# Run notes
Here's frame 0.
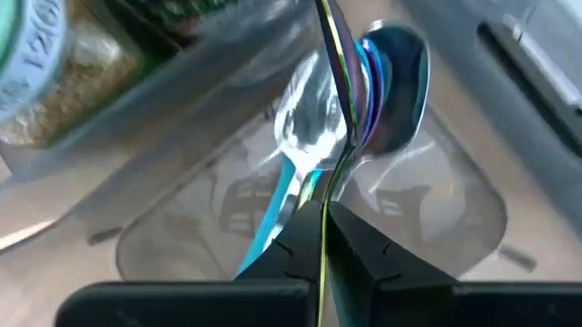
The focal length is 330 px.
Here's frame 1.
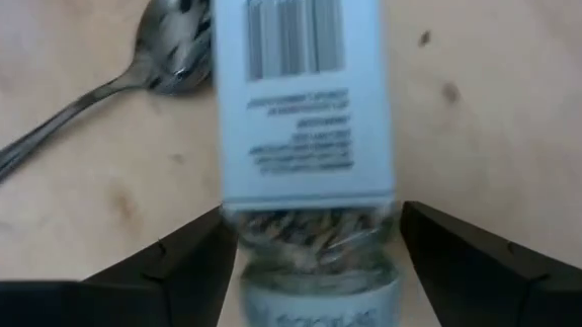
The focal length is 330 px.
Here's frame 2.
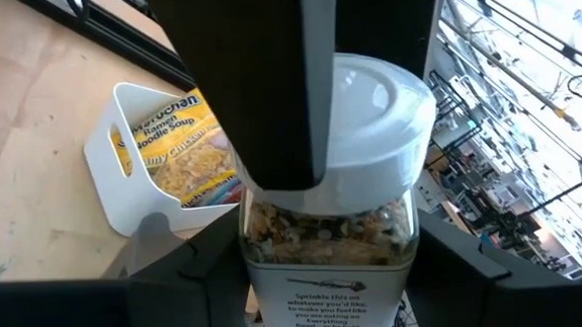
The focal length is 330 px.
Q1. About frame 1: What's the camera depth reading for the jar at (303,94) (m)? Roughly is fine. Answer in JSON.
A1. {"value_m": 0.07}

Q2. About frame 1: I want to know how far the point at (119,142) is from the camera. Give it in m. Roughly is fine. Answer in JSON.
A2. {"value_m": 0.13}

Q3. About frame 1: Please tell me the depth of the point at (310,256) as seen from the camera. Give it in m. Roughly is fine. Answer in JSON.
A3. {"value_m": 0.08}

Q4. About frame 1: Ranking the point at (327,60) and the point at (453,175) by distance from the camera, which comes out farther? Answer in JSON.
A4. {"value": "point at (453,175)"}

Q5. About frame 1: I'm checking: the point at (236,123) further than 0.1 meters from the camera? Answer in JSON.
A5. {"value": false}

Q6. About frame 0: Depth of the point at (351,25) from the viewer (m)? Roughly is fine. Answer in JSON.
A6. {"value_m": 0.16}

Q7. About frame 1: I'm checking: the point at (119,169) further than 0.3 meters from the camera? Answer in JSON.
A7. {"value": false}

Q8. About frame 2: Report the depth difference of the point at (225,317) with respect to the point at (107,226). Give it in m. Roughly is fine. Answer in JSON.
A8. {"value_m": -0.24}

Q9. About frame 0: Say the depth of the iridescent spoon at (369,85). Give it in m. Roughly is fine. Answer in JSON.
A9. {"value_m": 0.13}

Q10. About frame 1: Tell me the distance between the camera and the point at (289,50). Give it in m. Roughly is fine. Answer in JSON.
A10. {"value_m": 0.07}

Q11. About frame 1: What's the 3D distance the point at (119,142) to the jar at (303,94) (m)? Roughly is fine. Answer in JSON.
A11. {"value_m": 0.09}

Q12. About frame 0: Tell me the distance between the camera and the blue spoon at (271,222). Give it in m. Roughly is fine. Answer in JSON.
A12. {"value_m": 0.14}

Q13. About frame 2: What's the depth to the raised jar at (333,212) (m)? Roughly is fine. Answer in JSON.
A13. {"value_m": 0.07}

